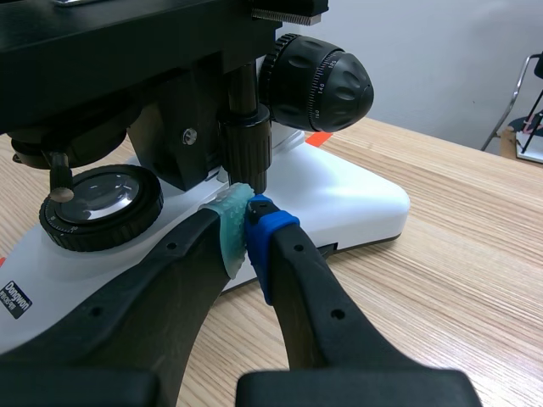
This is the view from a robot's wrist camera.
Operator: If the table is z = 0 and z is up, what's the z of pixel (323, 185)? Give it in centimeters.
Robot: 5.4 cm
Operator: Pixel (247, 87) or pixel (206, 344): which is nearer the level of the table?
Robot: Pixel (206, 344)
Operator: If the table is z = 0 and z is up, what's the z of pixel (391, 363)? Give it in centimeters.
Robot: 14.8 cm
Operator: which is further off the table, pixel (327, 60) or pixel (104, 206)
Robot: Pixel (327, 60)
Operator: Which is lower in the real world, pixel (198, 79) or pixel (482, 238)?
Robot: Pixel (482, 238)
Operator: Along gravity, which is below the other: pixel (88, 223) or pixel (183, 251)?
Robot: Pixel (88, 223)
